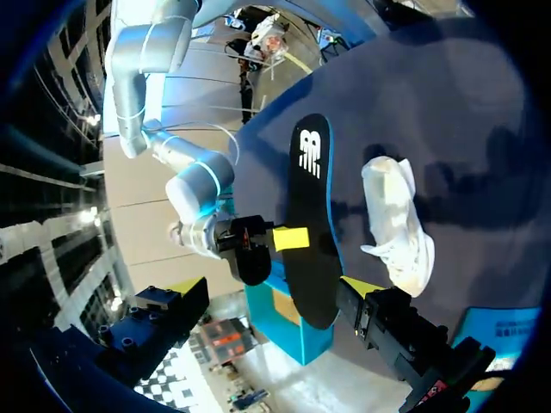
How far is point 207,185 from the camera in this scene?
38.2 cm

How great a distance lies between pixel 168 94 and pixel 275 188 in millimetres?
2067

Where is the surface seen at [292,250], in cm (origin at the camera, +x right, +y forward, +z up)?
(2.3, 22.2, -5.0)

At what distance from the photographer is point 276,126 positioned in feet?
2.039

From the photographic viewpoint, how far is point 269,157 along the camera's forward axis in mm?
686

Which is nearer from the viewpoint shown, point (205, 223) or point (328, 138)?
point (328, 138)

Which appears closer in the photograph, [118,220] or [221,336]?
[118,220]

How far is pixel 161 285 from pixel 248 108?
268.8 centimetres

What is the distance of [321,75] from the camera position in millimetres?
413

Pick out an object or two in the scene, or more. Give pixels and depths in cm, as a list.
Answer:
- insole [310,207]: 19.4 cm

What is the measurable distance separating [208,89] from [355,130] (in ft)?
7.637

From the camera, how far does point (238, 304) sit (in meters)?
3.994

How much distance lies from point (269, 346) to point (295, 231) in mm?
3875

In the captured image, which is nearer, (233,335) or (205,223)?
(205,223)

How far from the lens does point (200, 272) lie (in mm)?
2252

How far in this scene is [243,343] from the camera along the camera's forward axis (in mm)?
3214

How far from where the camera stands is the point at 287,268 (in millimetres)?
232

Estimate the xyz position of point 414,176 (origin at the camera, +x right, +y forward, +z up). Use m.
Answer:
(0.282, 0.281, 0.068)
